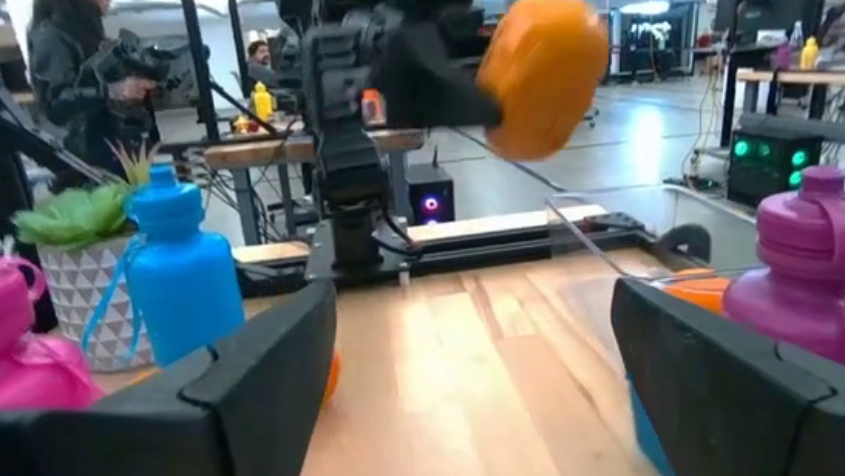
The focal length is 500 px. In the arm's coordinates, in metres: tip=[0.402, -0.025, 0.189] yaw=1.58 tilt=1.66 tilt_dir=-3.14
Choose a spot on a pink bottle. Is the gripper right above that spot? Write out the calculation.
Pink bottle: pixel (11, 370)
Going straight down, the gripper lands: below the image
Error right in the image ≈ -0.206 m
Error up in the image ≈ 0.094 m
Image right, in the arm's axes = (cos(yaw), sin(yaw)) = (cos(1.58), sin(1.58)) = (-0.009, 1.000)
Image up, in the arm's axes = (-sin(yaw), cos(yaw)) = (-1.000, -0.009)
Move = error right × image right + error up × image up = -0.206 × (-0.009, 1.000) + 0.094 × (-1.000, -0.009) = (-0.092, -0.207) m
Goal = tip + move = (0.402, -0.025) + (-0.092, -0.207) = (0.310, -0.232) m
Distance to move = √((-0.092)² + (-0.207)²) = 0.227 m
Lined up (within 0.02 m)? 0.227 ≥ 0.02, so no
